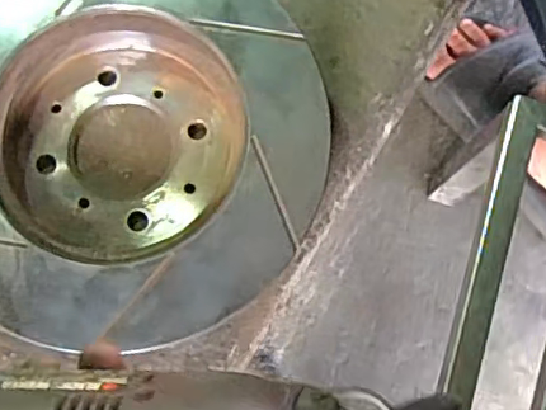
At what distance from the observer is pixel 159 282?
0.396m

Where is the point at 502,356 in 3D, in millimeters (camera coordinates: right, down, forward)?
(212, 140, 679)

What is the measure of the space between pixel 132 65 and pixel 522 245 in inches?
16.77

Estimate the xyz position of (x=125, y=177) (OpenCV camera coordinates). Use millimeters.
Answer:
(-96, -18, 450)

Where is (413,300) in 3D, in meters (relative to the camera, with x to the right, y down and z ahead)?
(0.132, 0.090, 0.684)

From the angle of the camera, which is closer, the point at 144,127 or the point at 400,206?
the point at 144,127

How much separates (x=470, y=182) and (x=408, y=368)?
18.3cm

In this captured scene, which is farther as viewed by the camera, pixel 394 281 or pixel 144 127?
pixel 394 281

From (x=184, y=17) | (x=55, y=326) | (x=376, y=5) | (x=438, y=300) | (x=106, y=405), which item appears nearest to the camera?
(x=106, y=405)

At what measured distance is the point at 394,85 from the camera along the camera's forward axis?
0.481 metres

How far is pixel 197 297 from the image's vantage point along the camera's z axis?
396 mm

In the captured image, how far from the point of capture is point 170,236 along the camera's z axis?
1.394 feet

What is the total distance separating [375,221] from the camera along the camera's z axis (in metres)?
0.698

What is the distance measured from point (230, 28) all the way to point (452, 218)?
35.5 centimetres

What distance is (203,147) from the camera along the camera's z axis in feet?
1.483

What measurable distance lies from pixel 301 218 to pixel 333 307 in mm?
281

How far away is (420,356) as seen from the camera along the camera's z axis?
26.46 inches

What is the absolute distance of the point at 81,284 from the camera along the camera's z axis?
39.2cm

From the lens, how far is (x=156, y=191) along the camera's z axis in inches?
17.60

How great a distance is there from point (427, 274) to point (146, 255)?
0.359 metres

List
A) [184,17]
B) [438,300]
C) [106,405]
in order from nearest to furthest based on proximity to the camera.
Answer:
1. [106,405]
2. [184,17]
3. [438,300]

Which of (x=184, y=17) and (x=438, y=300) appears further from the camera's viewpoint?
(x=438, y=300)
